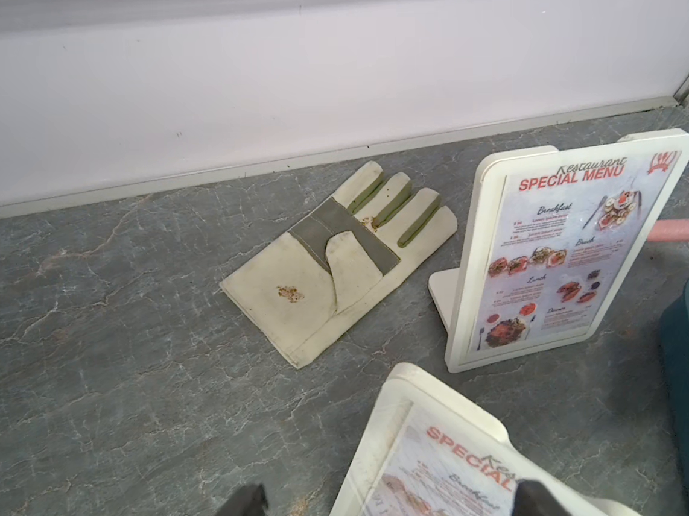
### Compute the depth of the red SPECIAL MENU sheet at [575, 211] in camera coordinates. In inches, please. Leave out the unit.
12.2

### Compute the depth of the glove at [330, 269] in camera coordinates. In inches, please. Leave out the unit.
17.9

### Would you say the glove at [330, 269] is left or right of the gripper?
left

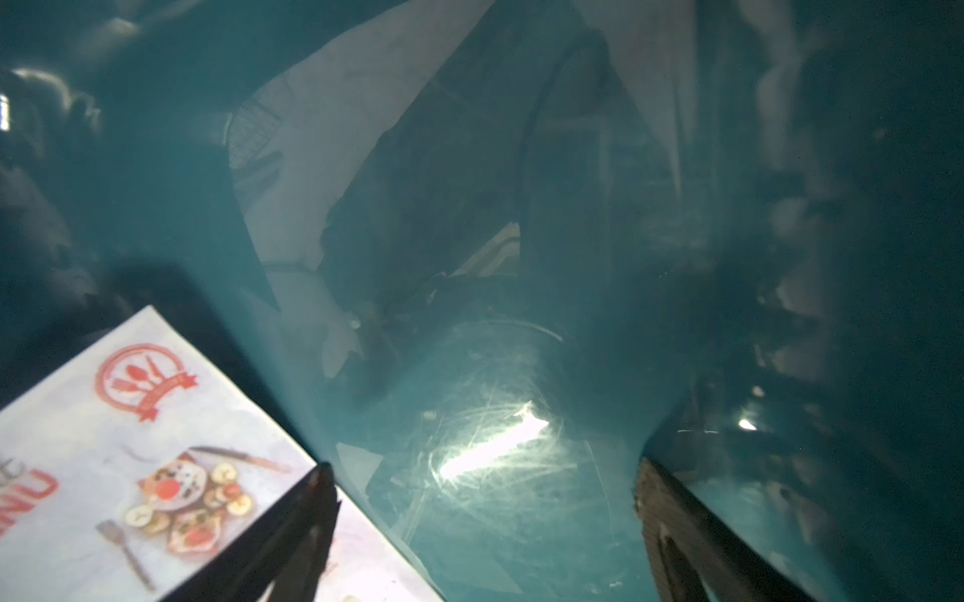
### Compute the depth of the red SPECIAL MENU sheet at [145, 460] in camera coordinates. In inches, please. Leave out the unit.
3.8

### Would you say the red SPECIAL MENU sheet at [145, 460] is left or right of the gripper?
left

